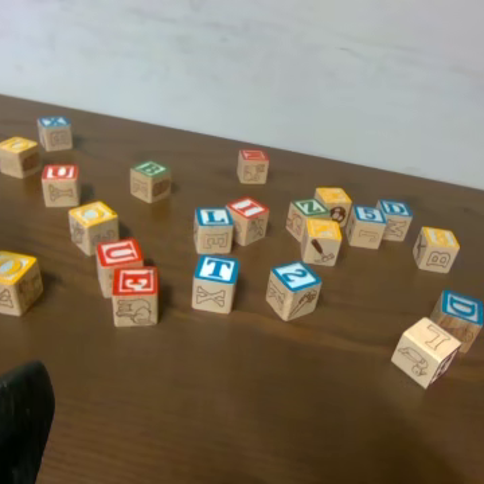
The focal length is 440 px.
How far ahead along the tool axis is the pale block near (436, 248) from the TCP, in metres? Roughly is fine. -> Roughly 0.29 metres
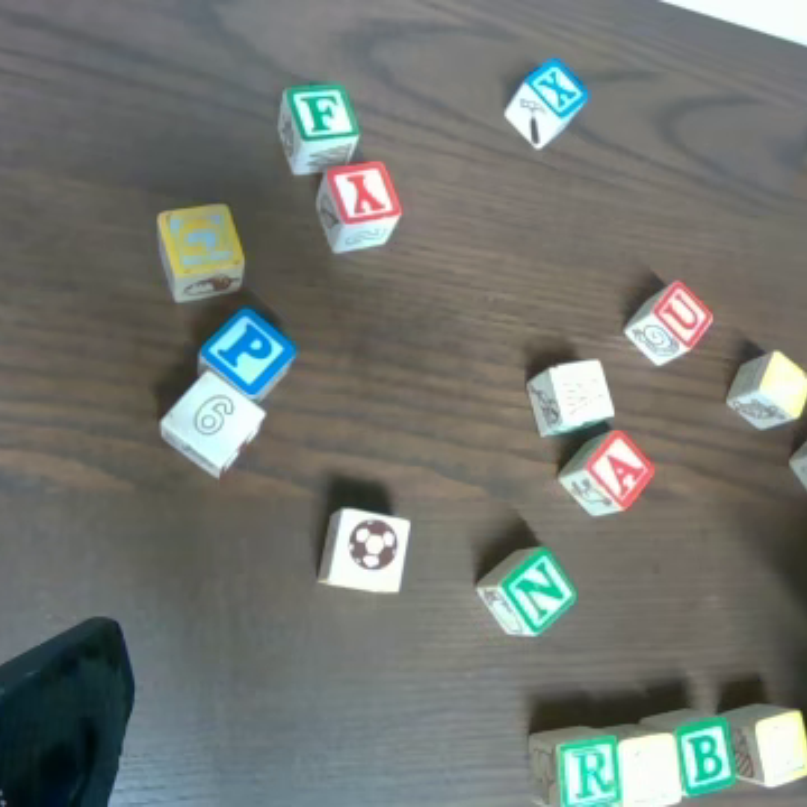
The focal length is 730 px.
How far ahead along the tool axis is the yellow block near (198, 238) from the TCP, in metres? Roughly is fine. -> Roughly 0.24 metres
